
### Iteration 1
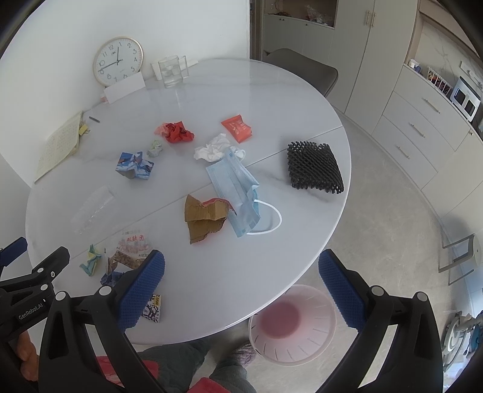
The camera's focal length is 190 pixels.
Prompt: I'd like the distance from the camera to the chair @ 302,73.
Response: About 0.645 m

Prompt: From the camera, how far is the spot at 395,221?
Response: About 1.086 m

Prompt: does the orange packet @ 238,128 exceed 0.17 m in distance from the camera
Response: Yes


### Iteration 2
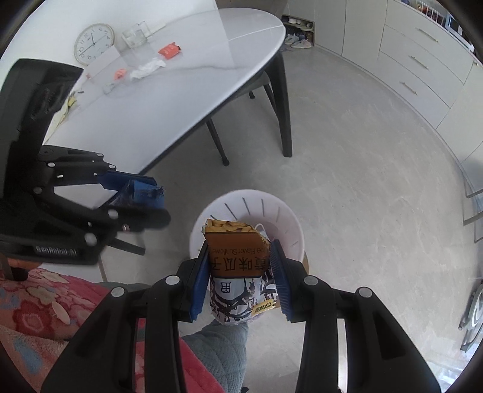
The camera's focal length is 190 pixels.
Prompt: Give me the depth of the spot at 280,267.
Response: About 0.090 m

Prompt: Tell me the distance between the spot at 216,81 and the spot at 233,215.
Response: About 0.338 m

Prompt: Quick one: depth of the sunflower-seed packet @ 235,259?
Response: About 0.098 m

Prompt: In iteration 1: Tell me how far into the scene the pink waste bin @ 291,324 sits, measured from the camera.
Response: About 0.580 m


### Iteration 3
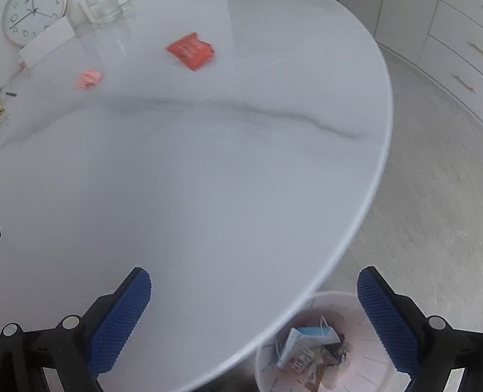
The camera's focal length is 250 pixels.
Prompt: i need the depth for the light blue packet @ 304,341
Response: About 0.444 m

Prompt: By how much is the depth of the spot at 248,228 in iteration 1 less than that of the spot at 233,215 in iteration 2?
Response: 0.208 m

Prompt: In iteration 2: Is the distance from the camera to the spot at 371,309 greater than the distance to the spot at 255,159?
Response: No

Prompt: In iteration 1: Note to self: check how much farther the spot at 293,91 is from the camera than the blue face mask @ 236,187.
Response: About 0.212 m

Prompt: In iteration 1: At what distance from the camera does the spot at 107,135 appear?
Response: About 0.474 m

